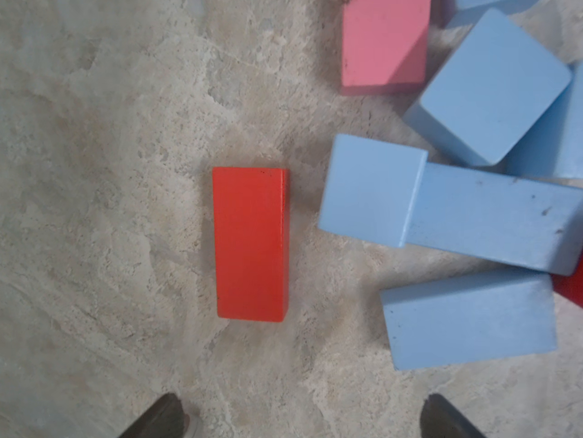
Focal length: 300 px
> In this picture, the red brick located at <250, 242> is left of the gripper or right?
left
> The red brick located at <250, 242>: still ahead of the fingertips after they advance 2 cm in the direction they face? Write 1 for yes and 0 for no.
1
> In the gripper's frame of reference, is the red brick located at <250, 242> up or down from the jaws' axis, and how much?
up 2.9 cm
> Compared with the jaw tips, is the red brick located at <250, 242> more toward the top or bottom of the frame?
top
